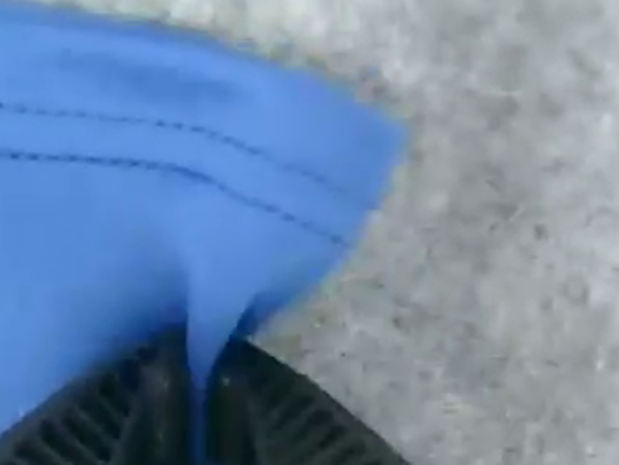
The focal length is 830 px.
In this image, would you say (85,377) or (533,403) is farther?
(533,403)

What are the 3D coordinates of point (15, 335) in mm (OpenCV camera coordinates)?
(-39, 14, 108)

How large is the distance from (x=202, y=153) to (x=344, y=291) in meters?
0.03

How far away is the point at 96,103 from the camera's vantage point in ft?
0.36

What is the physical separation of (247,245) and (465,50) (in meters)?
0.04

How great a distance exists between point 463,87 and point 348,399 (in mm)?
50

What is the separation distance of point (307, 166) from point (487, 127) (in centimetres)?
3.1

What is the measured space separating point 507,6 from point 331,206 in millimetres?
42

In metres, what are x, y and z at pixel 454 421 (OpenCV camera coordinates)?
(0.022, 0.029, 0.130)

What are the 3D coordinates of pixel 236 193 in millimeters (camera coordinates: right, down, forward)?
(-10, -5, 113)

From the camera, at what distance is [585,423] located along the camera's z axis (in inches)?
5.42

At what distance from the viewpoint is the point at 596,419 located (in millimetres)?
138

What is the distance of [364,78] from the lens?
121 mm

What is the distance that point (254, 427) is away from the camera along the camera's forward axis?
102 millimetres

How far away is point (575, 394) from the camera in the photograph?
137mm

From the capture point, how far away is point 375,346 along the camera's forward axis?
125 millimetres

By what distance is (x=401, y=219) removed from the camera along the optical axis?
0.12 meters

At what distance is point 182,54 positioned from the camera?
0.359 ft

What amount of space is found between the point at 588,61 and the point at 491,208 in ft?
0.09

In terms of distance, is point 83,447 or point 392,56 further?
point 392,56

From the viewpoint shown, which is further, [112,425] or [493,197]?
[493,197]
